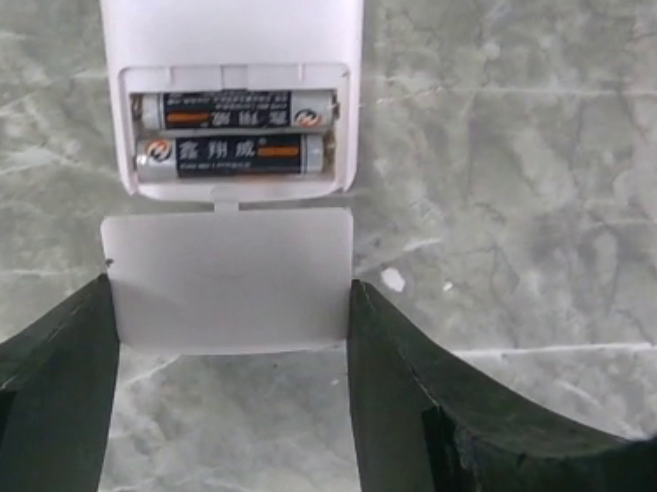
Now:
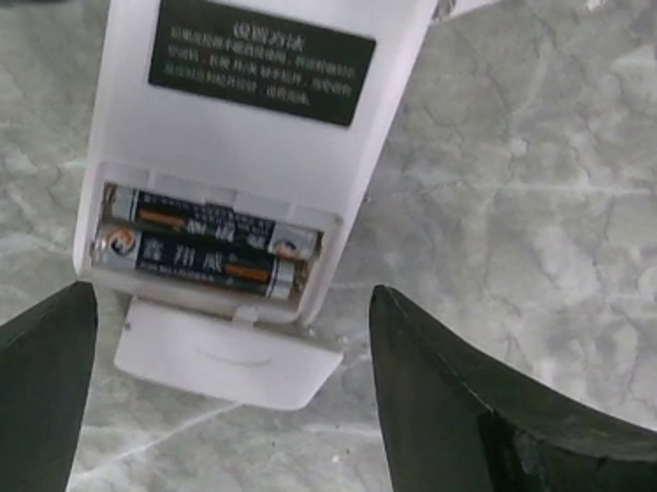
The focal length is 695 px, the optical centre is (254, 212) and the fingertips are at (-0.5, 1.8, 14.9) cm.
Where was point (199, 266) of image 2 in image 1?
[233, 156]
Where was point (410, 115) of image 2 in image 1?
[391, 20]
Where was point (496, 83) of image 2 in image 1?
out of view
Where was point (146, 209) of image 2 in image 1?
[173, 113]
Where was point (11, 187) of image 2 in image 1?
[27, 99]
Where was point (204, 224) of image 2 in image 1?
[227, 112]
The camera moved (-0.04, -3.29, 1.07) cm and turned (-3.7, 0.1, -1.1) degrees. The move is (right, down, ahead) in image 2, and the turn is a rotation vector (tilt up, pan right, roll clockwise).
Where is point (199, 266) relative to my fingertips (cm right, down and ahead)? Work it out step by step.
Same point in image 1: (233, 156)
Lens distortion: small
Corrected for the turn = (233, 156) rotated by (3.7, -0.1, 1.1) degrees = (233, 110)
Disparity in y = 110 - 266 = -156 px
Pixels from centre = 110 - 212 = -102 px
Depth = (focal length * move down - pixels from centre * move ahead) / disparity = (695 * (-3.29) - (-102) * 1.07) / (-156) = (-2286.55 - (-109.14)) / (-156) = -2177.41 / (-156) = 14.0 cm
Right of the camera = (x - centre x) * depth / focal length = (199 - 254) * 14.0 / 695 = -1.1 cm
Down from the camera = (y - centre y) * depth / focal length = (266 - 212) * 14.0 / 695 = 1.1 cm
From the fingertips = (right, down, depth) - fingertips = (-1.1, 1.1, 14.0) - (-0.5, 1.8, 14.9) = (-0.6, -0.7, -0.9) cm
Would the fingertips close on that exact spot? maybe
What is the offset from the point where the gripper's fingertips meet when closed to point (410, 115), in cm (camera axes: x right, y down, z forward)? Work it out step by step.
Same point in image 1: (391, 20)
Lens distortion: small
Corrected for the turn = (391, 20) rotated by (3.7, -0.1, 1.1) degrees = (397, -26)
Disparity in y = -26 - 115 = -141 px
Pixels from centre = -26 - 212 = -238 px
Depth = (focal length * move down - pixels from centre * move ahead) / disparity = (695 * (-3.29) - (-238) * 1.07) / (-141) = (-2286.55 - (-254.66)) / (-141) = -2031.89 / (-141) = 14.4 cm
Right of the camera = (x - centre x) * depth / focal length = (410 - 254) * 14.4 / 695 = 3.2 cm
Down from the camera = (y - centre y) * depth / focal length = (115 - 212) * 14.4 / 695 = -2.0 cm
From the fingertips = (right, down, depth) - fingertips = (3.2, -2.0, 14.4) - (-0.5, 1.8, 14.9) = (3.7, -3.8, -0.5) cm
Would the fingertips close on that exact spot? no
